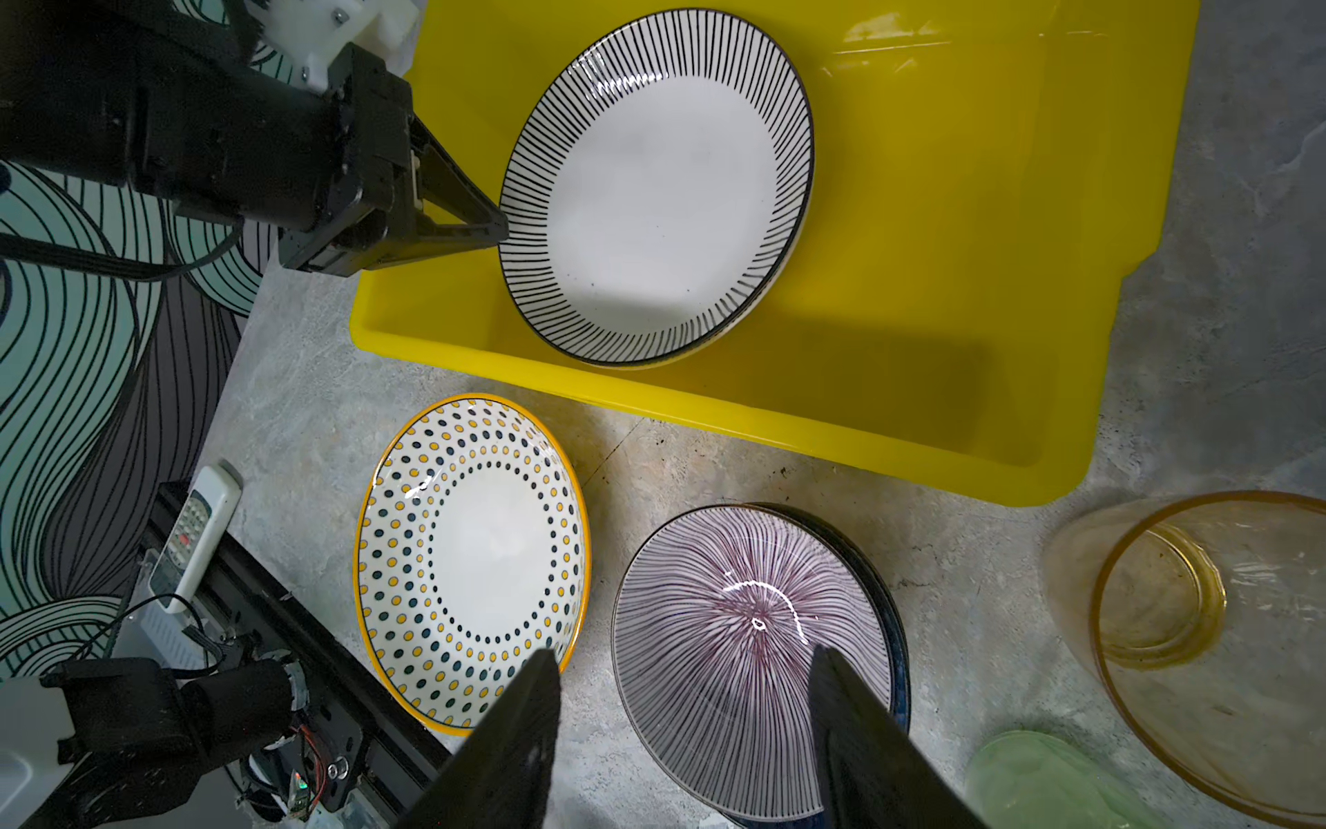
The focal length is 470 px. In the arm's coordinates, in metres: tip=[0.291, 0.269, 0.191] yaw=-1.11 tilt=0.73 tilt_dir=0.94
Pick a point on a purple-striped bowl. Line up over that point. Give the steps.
Purple-striped bowl: at (746, 646)
Spot straight below the gripper: (787, 571)
Error right in the picture: about -0.022 m
Error up in the picture: about -0.035 m
Picture right, in the arm's axes = (cos(yaw), sin(yaw)) = (cos(-1.11), sin(-1.11)) = (0.445, -0.896)
Picture up, in the arm's axes = (-sin(yaw), cos(yaw)) = (0.896, 0.445)
Move = error right * picture right + error up * picture up = -0.022 * (0.445, -0.896) + (-0.035) * (0.896, 0.445) = (-0.041, 0.004) m
Target = tip + move = (0.291, 0.269) + (-0.041, 0.004) = (0.250, 0.273) m
Distance to move = sqrt((-0.041)^2 + 0.004^2) = 0.041 m
Lined up already (within 0.02 m)? 0.041 >= 0.02, so no
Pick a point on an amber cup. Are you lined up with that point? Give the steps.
Amber cup: at (1206, 631)
Spot straight below the gripper: (787, 571)
Error right in the picture: about 0.166 m
Error up in the picture: about -0.020 m
Picture right, in the arm's axes = (cos(yaw), sin(yaw)) = (cos(-1.11), sin(-1.11)) = (0.445, -0.896)
Picture up, in the arm's axes = (-sin(yaw), cos(yaw)) = (0.896, 0.445)
Move = error right * picture right + error up * picture up = 0.166 * (0.445, -0.896) + (-0.020) * (0.896, 0.445) = (0.056, -0.158) m
Target = tip + move = (0.291, 0.269) + (0.056, -0.158) = (0.347, 0.111) m
Distance to move = sqrt(0.056^2 + (-0.158)^2) = 0.168 m
Lined up (within 0.02 m)? 0.168 >= 0.02, so no
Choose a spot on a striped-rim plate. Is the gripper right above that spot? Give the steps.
Striped-rim plate: at (660, 180)
Spot straight below the gripper: (787, 571)
Error right in the picture: about -0.075 m
Error up in the picture: about 0.220 m
Picture right, in the arm's axes = (cos(yaw), sin(yaw)) = (cos(-1.11), sin(-1.11)) = (0.445, -0.896)
Picture up, in the arm's axes = (-sin(yaw), cos(yaw)) = (0.896, 0.445)
Move = error right * picture right + error up * picture up = -0.075 * (0.445, -0.896) + 0.220 * (0.896, 0.445) = (0.164, 0.165) m
Target = tip + move = (0.291, 0.269) + (0.164, 0.165) = (0.455, 0.434) m
Distance to move = sqrt(0.164^2 + 0.165^2) = 0.233 m
Lined up (within 0.02 m)? 0.233 >= 0.02, so no
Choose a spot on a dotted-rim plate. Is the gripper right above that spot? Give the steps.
Dotted-rim plate: at (470, 560)
Spot straight below the gripper: (787, 571)
Error right in the picture: about -0.234 m
Error up in the picture: about -0.011 m, after correcting for the viewing angle (in raw pixels, the point is above the landing spot)
Picture right, in the arm's axes = (cos(yaw), sin(yaw)) = (cos(-1.11), sin(-1.11)) = (0.445, -0.896)
Picture up, in the arm's axes = (-sin(yaw), cos(yaw)) = (0.896, 0.445)
Move = error right * picture right + error up * picture up = -0.234 * (0.445, -0.896) + (-0.011) * (0.896, 0.445) = (-0.114, 0.205) m
Target = tip + move = (0.291, 0.269) + (-0.114, 0.205) = (0.177, 0.474) m
Distance to move = sqrt((-0.114)^2 + 0.205^2) = 0.235 m
Lined up (within 0.02 m)? 0.235 >= 0.02, so no
